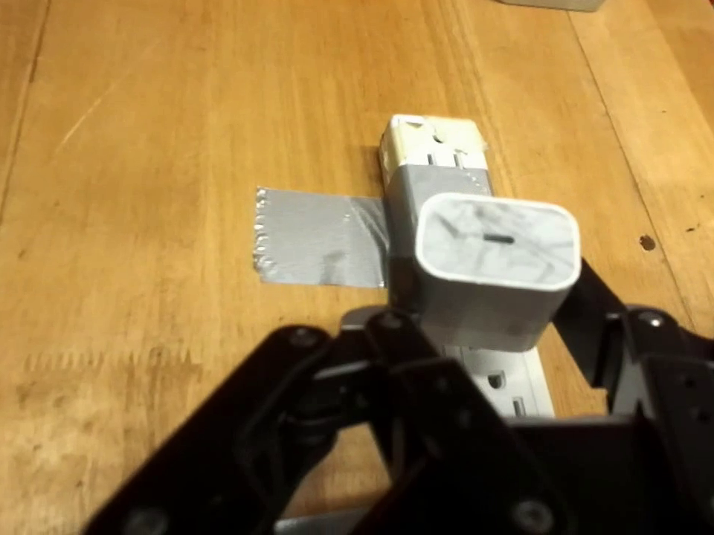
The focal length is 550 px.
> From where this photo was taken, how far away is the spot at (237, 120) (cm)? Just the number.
26.7
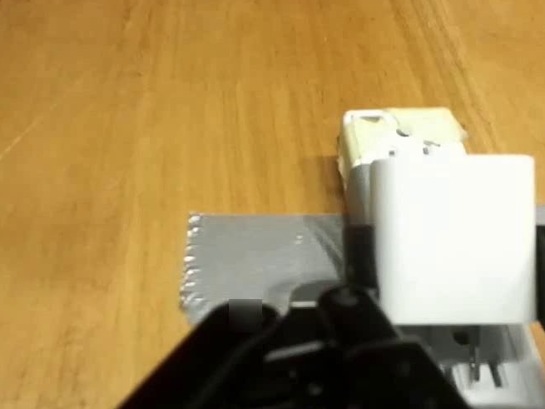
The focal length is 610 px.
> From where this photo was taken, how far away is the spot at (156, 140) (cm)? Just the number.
26.3
